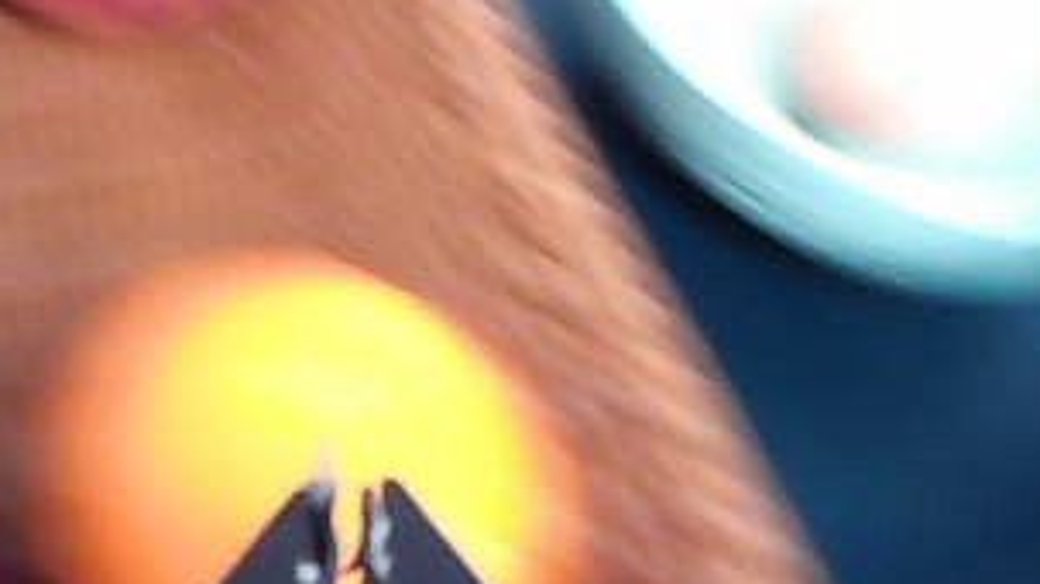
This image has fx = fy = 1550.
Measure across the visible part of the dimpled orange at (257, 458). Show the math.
True span ≈ 8.7 cm
Endpoints: (33, 477), (549, 435)
Span in the image = sqrt((549 - 33)^2 + (477 - 435)^2) = 518 px
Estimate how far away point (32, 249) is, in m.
0.31
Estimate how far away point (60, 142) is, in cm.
32.6
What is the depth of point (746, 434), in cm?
32.4
